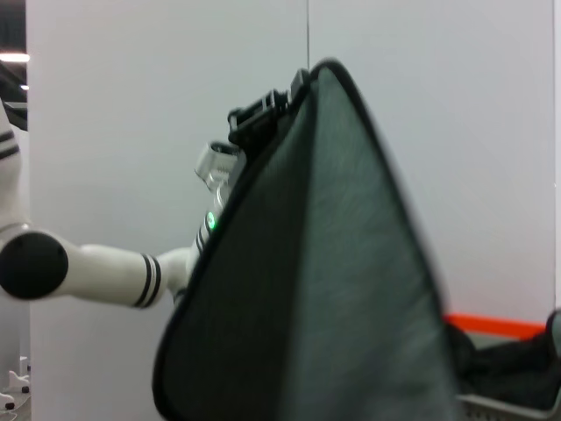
the point at (451,288) depth (from camera) (centimetres) = 84.7
the point at (40,132) distance from lens (centimetres) = 75.5
distance between the point at (173,18) and the point at (508,176) (centimetres) = 56.8
Euclidean the point at (40,132)–the point at (102,190) (centimetres) = 11.6
depth reading for the point at (414,162) (centimetres) = 83.5
the point at (102,190) distance from lens (centimetres) = 77.1
measured depth of the point at (73,362) (centimetres) = 76.8
